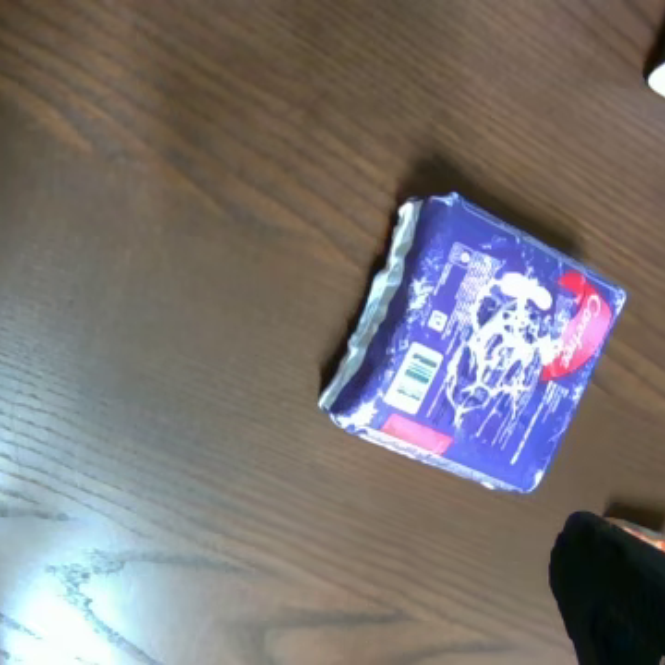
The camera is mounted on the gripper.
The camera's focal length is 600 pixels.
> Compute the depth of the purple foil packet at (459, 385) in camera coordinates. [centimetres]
Approx. 30.2 cm.
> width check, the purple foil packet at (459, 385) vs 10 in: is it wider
No.
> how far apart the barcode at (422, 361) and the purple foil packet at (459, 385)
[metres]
Approx. 0.025 m.
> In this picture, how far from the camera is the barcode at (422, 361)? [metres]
Approx. 0.296 m.
